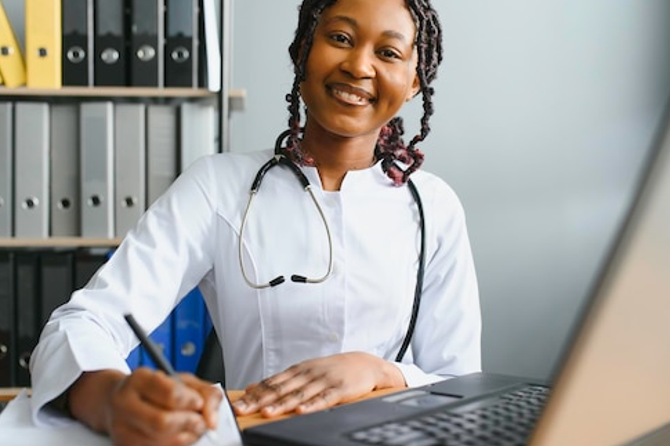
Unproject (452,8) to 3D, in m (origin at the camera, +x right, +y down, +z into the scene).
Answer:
(0.39, -0.70, 2.53)

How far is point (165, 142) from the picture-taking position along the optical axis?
202cm

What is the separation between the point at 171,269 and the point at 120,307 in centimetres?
17

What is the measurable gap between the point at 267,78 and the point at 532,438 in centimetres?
215

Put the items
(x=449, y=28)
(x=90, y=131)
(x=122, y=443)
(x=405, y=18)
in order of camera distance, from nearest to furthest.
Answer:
(x=122, y=443)
(x=405, y=18)
(x=90, y=131)
(x=449, y=28)

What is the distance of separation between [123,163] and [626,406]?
1.68 m

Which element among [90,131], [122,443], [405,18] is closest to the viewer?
[122,443]

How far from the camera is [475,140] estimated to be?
2547mm

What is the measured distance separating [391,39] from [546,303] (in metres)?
1.50

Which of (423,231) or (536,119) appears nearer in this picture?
(423,231)

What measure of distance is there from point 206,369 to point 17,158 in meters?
0.91

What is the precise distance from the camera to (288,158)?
53.6 inches

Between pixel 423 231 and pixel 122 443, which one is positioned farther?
pixel 423 231

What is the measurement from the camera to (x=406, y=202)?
140cm

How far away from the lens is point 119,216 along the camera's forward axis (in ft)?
6.58

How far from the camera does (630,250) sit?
1.38 feet

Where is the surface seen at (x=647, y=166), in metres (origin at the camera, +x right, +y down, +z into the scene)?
(0.17, -0.03, 0.43)

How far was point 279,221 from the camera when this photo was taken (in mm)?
1317

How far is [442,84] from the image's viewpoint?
2534 mm

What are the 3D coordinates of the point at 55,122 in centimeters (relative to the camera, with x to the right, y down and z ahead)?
(-72, -26, 201)

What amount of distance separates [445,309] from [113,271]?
56 cm

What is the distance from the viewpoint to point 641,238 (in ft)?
1.40

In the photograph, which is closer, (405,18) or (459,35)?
(405,18)
